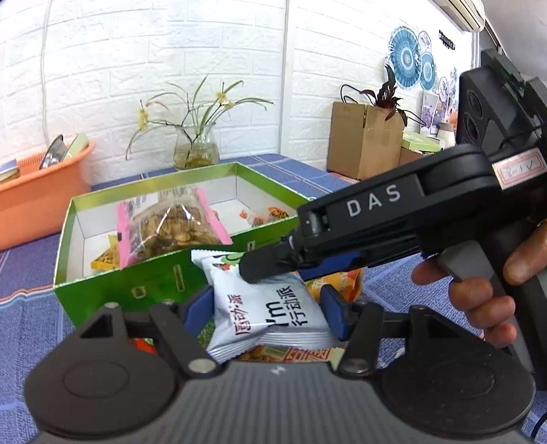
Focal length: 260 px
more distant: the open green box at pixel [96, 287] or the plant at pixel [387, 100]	the plant
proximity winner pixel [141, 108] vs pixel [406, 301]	pixel [406, 301]
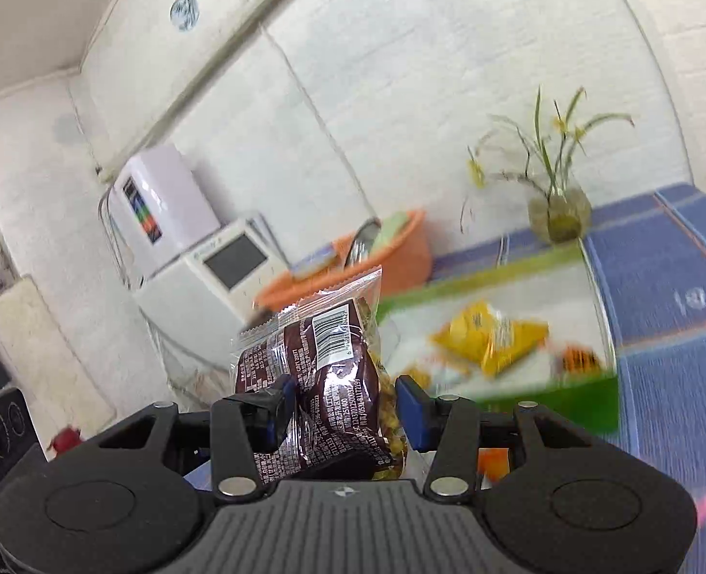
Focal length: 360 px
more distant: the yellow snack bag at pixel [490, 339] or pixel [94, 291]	pixel [94, 291]
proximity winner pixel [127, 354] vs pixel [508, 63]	pixel [508, 63]
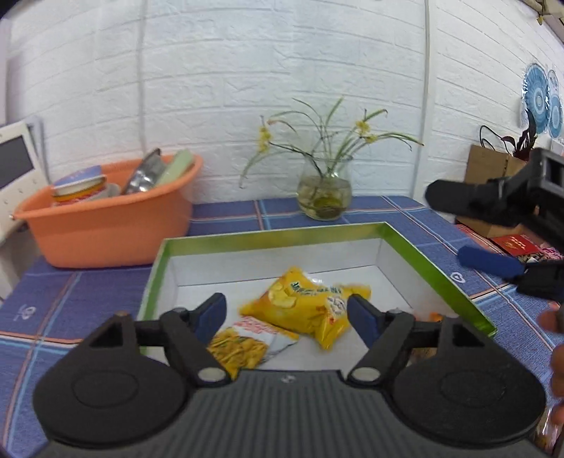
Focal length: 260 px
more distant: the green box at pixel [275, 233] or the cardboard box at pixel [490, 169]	the cardboard box
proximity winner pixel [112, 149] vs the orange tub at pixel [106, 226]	the orange tub at pixel [106, 226]
